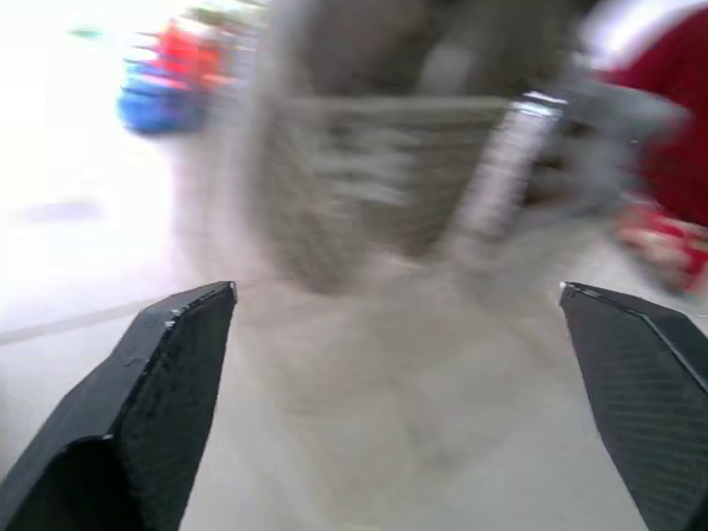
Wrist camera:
### How much distance separates the camera from pixel (x=144, y=511)? I need it in inches. Number only.
2.4

### I'm wondering how far pixel (x=144, y=511) is from pixel (x=685, y=403). I need it in inches. Number only.
2.9

### is pixel (x=211, y=382) further away than 6 inches from cam
no

### What's the camera's distance to pixel (x=670, y=452)? I need it in inches. Number only.
2.6

### Estimate the camera's range to pixel (x=133, y=366). I need it in inches. Number only.
2.5

### What's the camera depth reading for pixel (x=685, y=403)? I need it in inches. Number only.
2.5

### What distance is pixel (x=651, y=414) from the camera at? I need it in inches. Number only.
2.8

